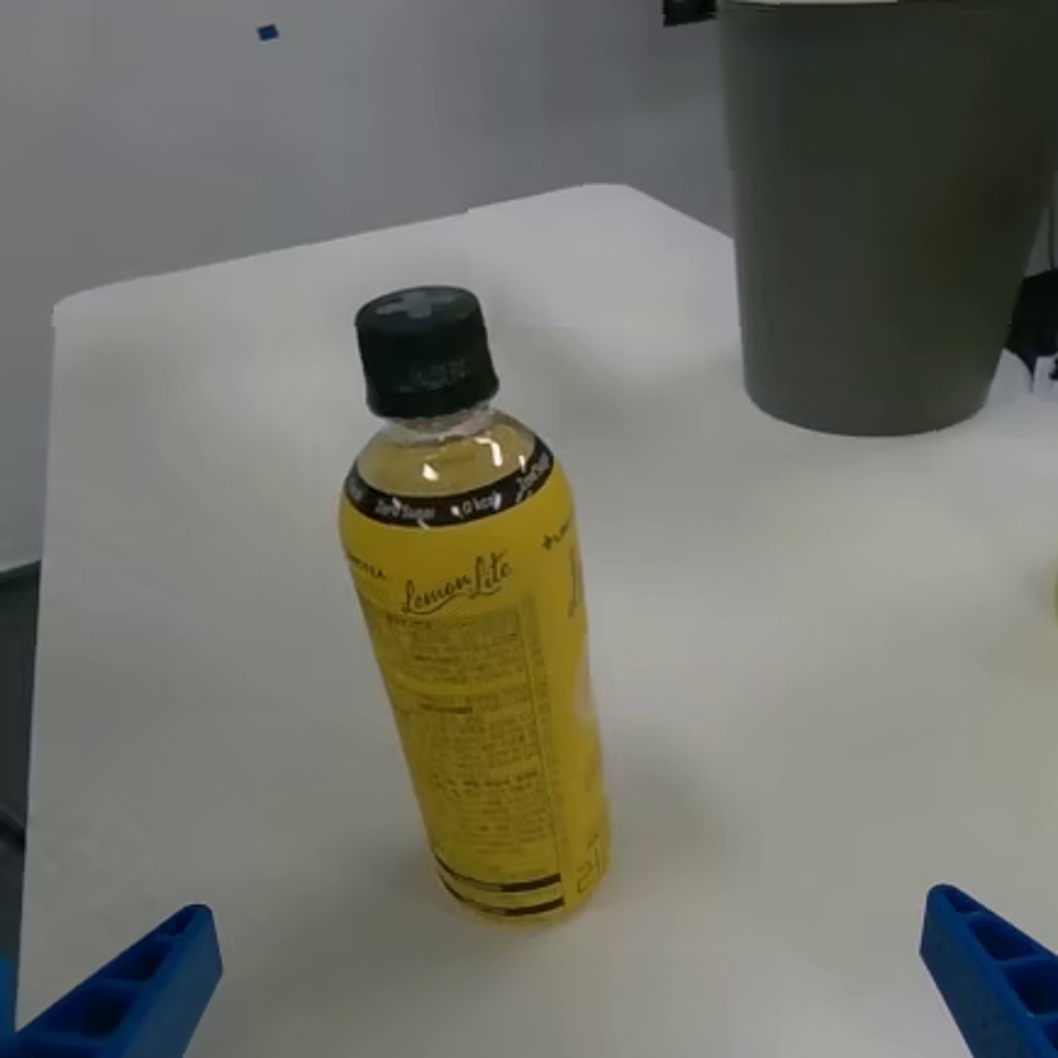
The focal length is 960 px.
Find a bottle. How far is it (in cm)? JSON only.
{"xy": [464, 559], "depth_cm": 23.4}
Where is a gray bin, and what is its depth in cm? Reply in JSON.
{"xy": [891, 164], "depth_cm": 46.7}
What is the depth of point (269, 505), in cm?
57.4
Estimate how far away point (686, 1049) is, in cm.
29.2
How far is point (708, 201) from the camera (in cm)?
212.5
